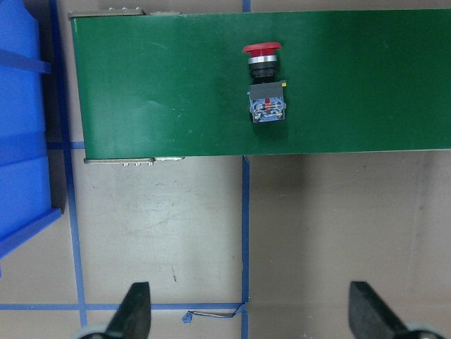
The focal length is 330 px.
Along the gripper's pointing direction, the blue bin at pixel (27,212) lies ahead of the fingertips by 0.23 meters.
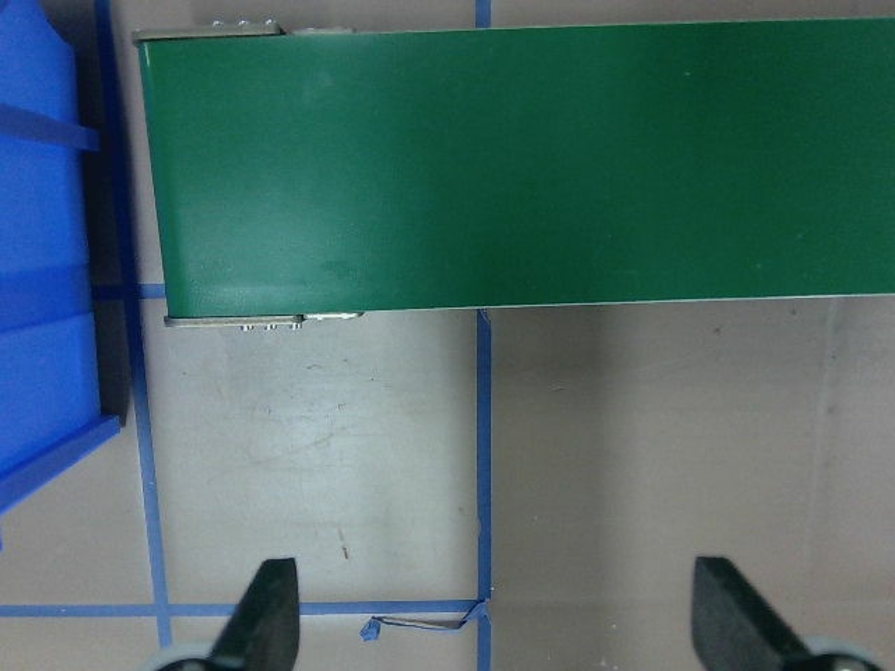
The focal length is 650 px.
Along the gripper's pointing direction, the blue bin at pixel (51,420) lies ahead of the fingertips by 0.23 meters.
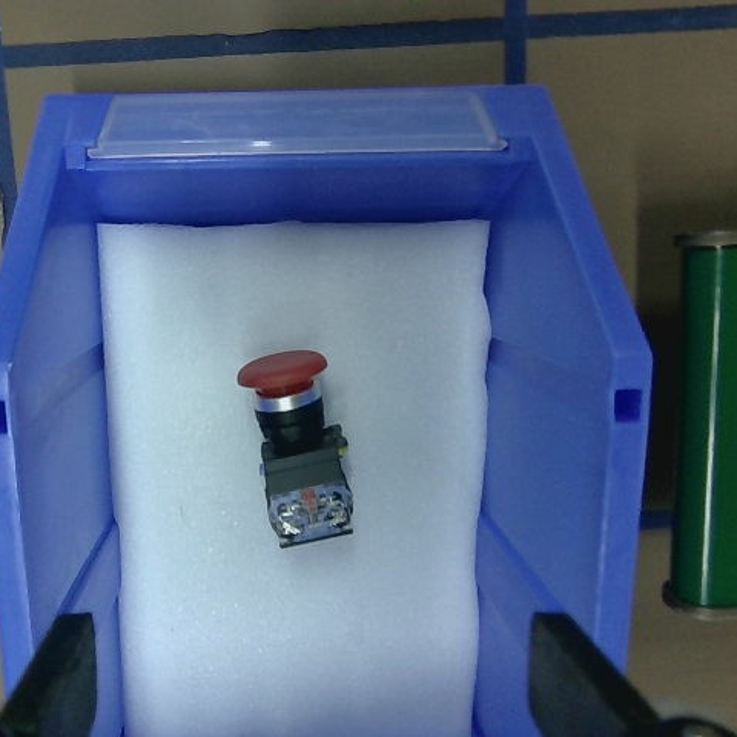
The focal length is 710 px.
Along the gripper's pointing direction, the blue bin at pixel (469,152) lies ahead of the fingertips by 0.12 meters.
